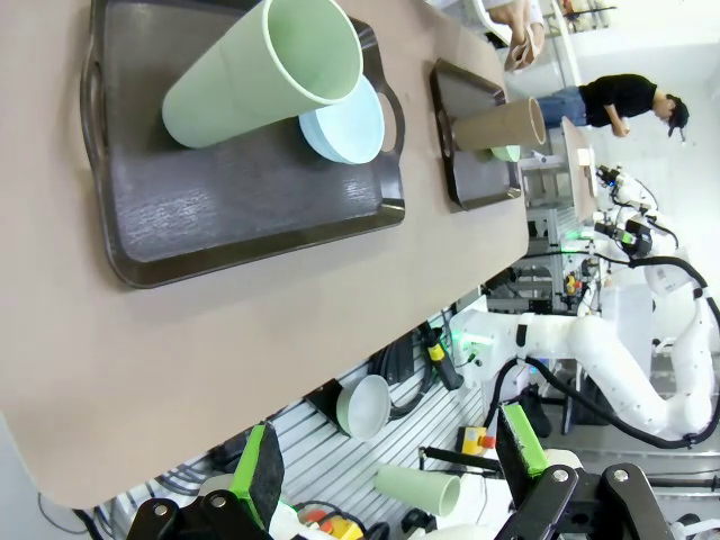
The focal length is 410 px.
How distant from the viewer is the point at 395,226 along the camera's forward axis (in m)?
0.578

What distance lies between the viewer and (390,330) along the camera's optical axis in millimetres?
567

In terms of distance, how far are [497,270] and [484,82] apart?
433 millimetres

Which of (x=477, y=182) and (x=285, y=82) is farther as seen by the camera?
(x=477, y=182)

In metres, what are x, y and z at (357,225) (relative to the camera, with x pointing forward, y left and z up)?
(0.487, 0.003, 0.061)

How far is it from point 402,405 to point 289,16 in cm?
76.9

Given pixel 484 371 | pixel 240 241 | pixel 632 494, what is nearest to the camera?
pixel 632 494

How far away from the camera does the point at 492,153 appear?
2.887ft

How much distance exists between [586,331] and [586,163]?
6.142 ft

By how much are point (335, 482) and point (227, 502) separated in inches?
26.54

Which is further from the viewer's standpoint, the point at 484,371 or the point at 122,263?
the point at 484,371

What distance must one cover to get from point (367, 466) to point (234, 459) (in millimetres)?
354

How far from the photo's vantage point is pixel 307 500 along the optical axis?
62.3 cm

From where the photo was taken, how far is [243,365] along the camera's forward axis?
37.8cm

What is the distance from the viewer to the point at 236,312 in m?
0.374

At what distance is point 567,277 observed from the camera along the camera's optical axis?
7.293 feet

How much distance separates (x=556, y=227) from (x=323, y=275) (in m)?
2.115

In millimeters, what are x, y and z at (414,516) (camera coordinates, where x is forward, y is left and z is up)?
(855, -131, -574)

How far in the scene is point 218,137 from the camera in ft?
0.993

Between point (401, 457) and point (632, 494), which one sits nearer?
point (632, 494)

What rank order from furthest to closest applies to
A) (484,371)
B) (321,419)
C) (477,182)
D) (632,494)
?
1. (484,371)
2. (477,182)
3. (321,419)
4. (632,494)

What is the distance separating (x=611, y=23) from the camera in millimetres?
3163

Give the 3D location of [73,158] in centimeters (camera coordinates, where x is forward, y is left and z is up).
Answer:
(24.9, 21.8, 9.0)
